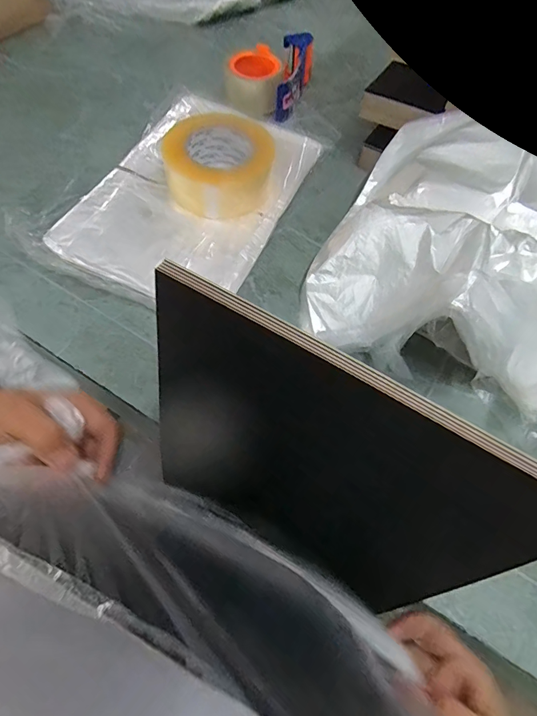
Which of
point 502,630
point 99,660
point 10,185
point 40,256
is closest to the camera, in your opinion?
point 99,660

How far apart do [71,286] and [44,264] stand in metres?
0.04

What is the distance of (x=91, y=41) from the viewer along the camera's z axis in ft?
2.13

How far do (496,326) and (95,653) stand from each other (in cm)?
35.8

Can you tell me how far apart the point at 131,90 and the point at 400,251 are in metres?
0.55

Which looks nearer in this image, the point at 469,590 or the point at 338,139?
the point at 469,590

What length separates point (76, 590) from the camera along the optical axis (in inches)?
5.56

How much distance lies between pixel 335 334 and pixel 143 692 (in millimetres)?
318

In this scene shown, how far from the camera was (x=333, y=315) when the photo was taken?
0.41 m

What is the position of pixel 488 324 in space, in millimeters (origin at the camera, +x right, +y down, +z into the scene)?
(179, -27, 319)

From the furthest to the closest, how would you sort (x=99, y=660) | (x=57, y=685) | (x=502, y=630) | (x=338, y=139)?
(x=338, y=139), (x=502, y=630), (x=99, y=660), (x=57, y=685)

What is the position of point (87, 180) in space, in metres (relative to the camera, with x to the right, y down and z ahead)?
(-0.246, -0.242, 0.534)

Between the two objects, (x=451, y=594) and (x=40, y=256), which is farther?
(x=40, y=256)

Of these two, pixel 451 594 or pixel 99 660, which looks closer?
pixel 99 660

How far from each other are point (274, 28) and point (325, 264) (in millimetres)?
651

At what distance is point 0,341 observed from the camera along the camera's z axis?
408 mm

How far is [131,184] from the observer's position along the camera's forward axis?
1.658 feet

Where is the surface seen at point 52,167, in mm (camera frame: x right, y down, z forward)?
(-298, -262, 541)

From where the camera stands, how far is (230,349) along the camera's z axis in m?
0.39

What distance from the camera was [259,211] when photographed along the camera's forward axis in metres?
0.49

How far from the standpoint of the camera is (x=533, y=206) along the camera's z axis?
0.36m

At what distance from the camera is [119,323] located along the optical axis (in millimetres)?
428

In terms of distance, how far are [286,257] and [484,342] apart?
24.8 centimetres
